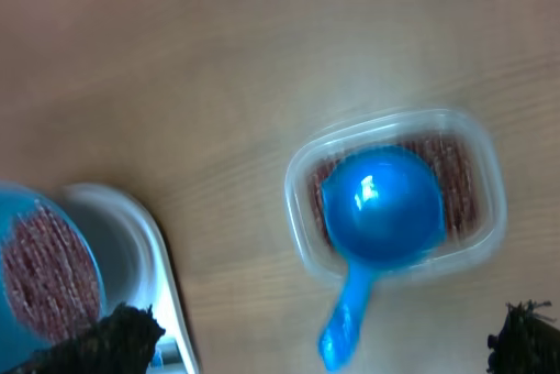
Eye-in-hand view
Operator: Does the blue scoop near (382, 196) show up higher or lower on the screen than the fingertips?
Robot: Higher
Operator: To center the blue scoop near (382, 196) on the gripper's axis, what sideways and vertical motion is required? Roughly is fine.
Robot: 41 millimeters right, then 46 millimeters down
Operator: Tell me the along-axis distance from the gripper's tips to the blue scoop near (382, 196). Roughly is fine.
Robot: About 186 millimeters
